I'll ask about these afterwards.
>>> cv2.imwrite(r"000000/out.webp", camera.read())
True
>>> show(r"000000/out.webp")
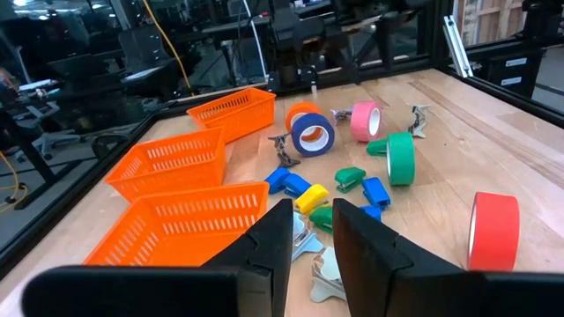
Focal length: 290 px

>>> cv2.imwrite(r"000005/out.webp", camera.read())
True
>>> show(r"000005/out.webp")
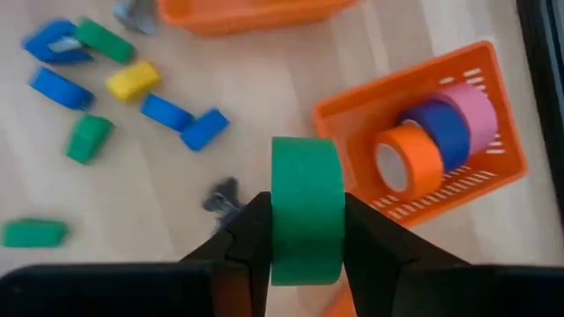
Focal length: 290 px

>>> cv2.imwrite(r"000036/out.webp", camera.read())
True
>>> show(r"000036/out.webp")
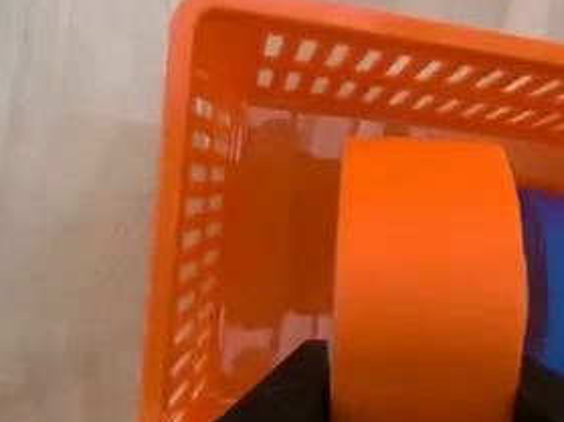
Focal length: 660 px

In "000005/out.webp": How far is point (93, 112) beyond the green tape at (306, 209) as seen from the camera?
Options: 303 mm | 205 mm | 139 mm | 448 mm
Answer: 139 mm
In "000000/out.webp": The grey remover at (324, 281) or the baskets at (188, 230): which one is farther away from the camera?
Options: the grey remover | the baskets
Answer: the baskets
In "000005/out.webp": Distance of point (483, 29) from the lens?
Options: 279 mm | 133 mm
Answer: 279 mm
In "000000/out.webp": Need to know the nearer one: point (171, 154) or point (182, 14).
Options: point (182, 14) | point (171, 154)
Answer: point (171, 154)
